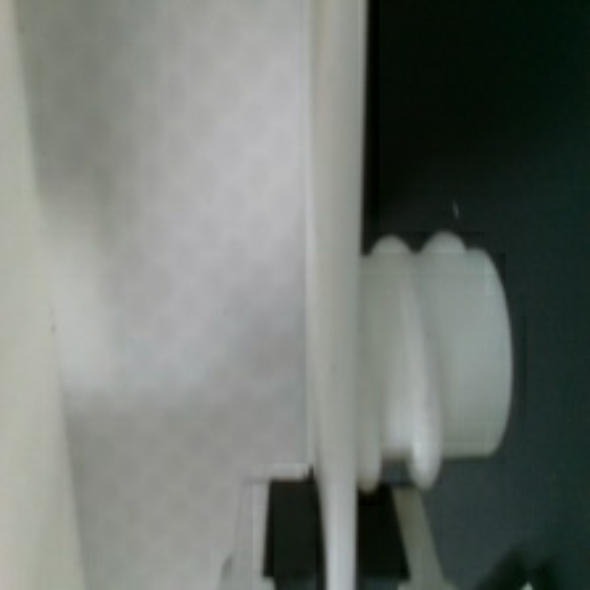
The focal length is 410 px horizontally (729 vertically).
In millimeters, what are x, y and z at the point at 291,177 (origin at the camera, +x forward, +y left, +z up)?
(103, 2, 16)

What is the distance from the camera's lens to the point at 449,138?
0.319 ft

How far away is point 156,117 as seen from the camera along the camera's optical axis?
9.9 centimetres

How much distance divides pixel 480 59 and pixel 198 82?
65mm

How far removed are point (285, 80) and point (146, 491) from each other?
0.237 ft

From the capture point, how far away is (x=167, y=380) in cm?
11.0

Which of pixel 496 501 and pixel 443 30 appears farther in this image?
pixel 496 501

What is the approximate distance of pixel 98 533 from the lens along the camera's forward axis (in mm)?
115

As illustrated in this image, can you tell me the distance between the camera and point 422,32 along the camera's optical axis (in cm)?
9.3

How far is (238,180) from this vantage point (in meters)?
0.103

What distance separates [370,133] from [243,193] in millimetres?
32

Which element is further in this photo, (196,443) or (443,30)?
(196,443)

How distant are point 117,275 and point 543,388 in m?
0.113

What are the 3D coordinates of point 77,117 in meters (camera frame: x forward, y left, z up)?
(0.098, 0.052, 0.023)

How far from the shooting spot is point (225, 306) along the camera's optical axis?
10.8cm

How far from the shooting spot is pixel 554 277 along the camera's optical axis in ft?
0.350

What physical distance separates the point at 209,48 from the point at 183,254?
0.029 meters

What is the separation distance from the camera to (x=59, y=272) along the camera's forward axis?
10.3 cm

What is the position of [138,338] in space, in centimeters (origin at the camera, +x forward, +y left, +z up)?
(10.7, 4.1, -0.7)
